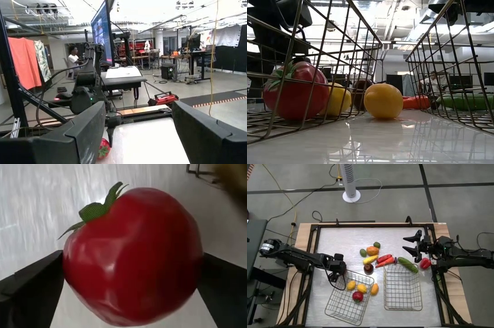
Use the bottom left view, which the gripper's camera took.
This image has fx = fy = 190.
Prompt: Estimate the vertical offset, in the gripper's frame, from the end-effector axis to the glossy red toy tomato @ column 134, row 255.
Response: up: 2.0 centimetres

